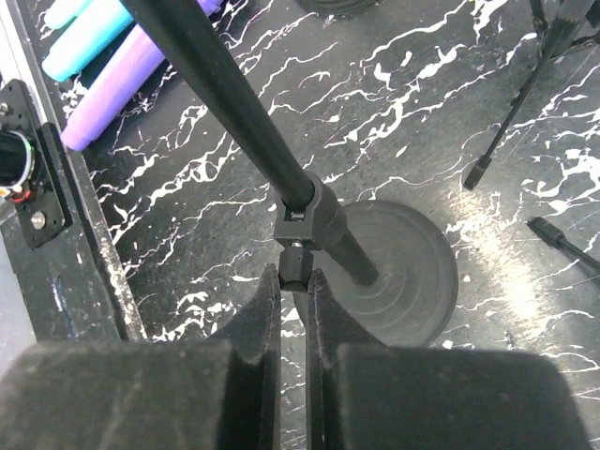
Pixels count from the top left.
Question: To reach the tripod stand at (390, 267), which way would the thin black pole at (175, 23) need to slide across the image, right or left?
(A) left
(B) right
Answer: B

Question: With the tripod stand at (390, 267) as the fixed target, is the thin black pole at (175, 23) moved down or up in the image?
(A) down
(B) up
Answer: A

Question: If the gripper picked up the tripod stand at (390, 267), would it bring it closer to the camera or farther from the camera to place it at the thin black pole at (175, 23)?
(A) closer
(B) farther
Answer: A

